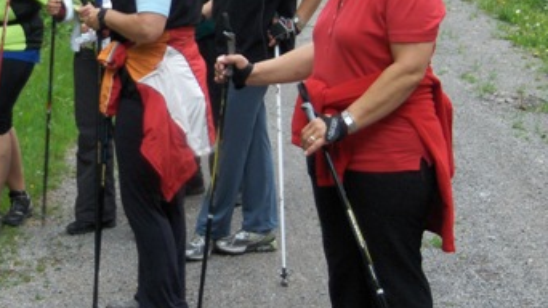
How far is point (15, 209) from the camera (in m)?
6.180
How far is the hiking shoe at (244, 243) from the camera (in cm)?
546.7
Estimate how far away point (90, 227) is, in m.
5.722
